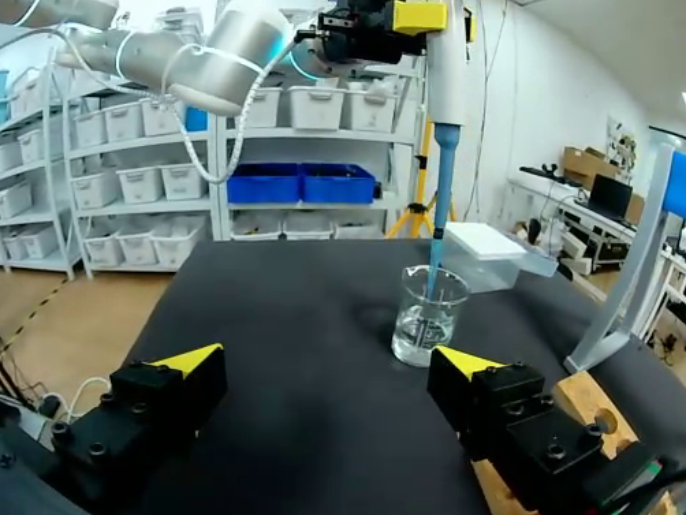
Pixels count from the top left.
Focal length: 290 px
**Range to the spot at [522, 148]?**
Approx. 7.4 feet

**Is the distance from the camera to the spot at [494, 59] smaller than the distance from the camera to the spot at [176, 191]? Answer yes or no.**
No

**Using depth, how far is the spot at [522, 148] from the spot at [494, 59]?**
Approx. 2.9 feet

**Verify: the spot at [130, 237] has smaller depth from the camera than the spot at [316, 290]. Answer yes or no.**
No

